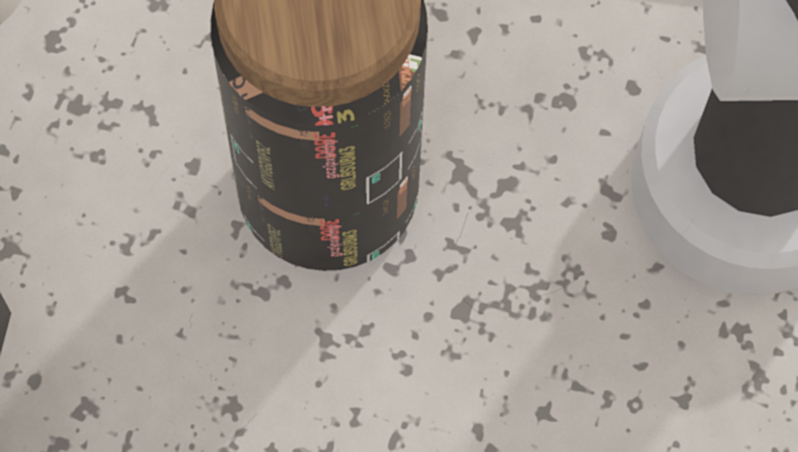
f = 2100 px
Depth order question: does point x=253, y=113 come after point x=486, y=77 going away from the camera?

no

what depth is point x=359, y=74 at
(Unit: mm)

roughly 563 millimetres

Give me the depth of point x=747, y=273. (Unit: mm)

roughly 677 millimetres

Which is nearer to the camera, would you say: point x=363, y=22 or point x=443, y=130?

point x=363, y=22

